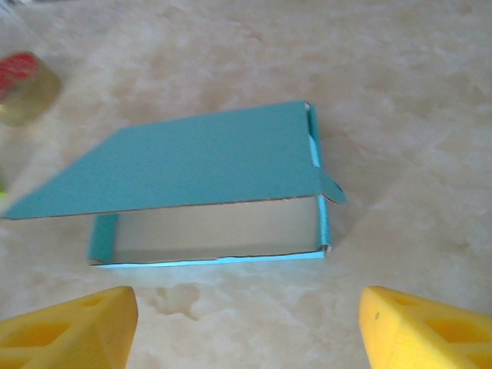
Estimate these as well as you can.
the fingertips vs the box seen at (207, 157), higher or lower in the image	lower
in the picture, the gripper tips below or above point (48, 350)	above
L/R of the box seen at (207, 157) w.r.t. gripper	left
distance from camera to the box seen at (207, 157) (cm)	20.3
